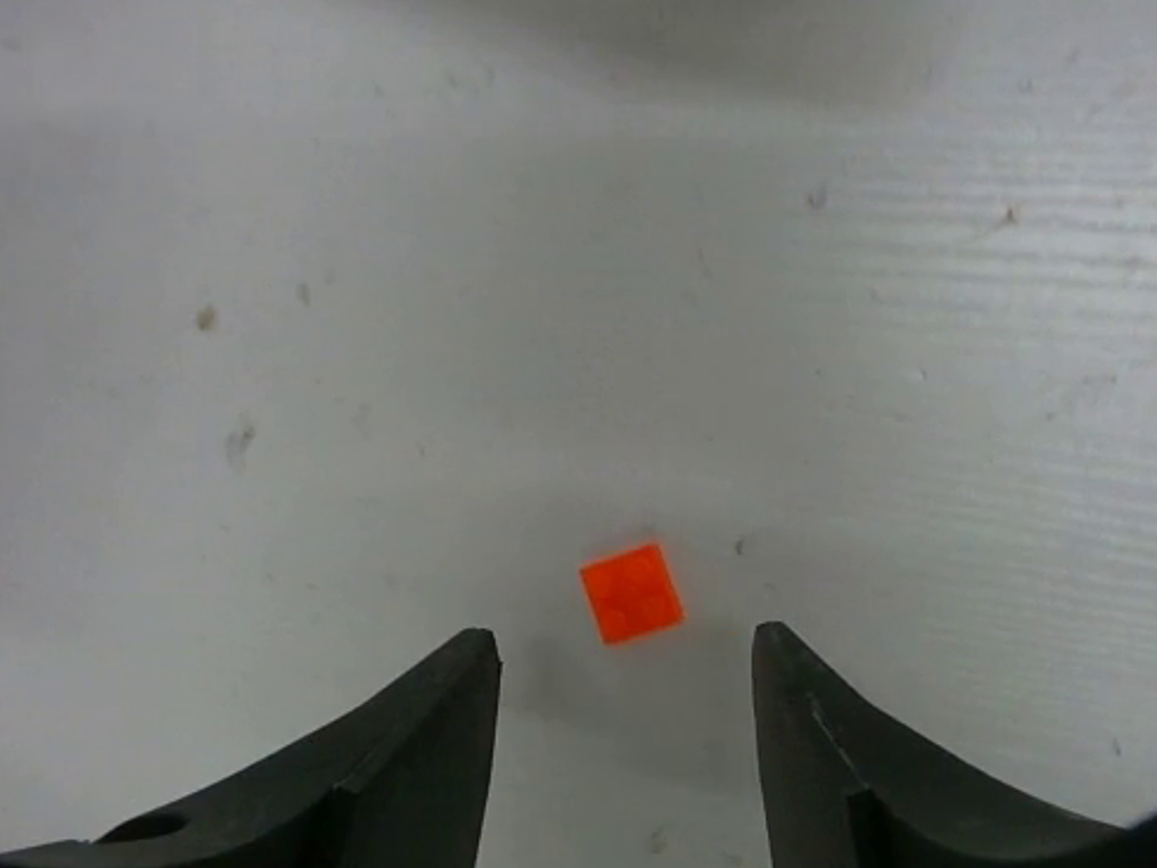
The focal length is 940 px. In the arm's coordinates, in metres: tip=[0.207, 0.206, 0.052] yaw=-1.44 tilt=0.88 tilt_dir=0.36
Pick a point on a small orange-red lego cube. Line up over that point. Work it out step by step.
Small orange-red lego cube: pixel (634, 598)
Where the gripper would land: (669, 621)
Error right in the picture ≈ -0.007 m
Error up in the picture ≈ 0.005 m
Picture right, in the arm's axes = (cos(yaw), sin(yaw)) = (cos(-1.44), sin(-1.44)) = (0.130, -0.991)
Picture up, in the arm's axes = (-sin(yaw), cos(yaw)) = (0.991, 0.130)
Move = error right × picture right + error up × picture up = -0.007 × (0.130, -0.991) + 0.005 × (0.991, 0.130) = (0.004, 0.008) m
Target = tip + move = (0.207, 0.206) + (0.004, 0.008) = (0.211, 0.214) m
Distance to move = √(0.004² + 0.008²) = 0.009 m
Already lined up (within 0.02 m)? 0.009 < 0.02, so yes
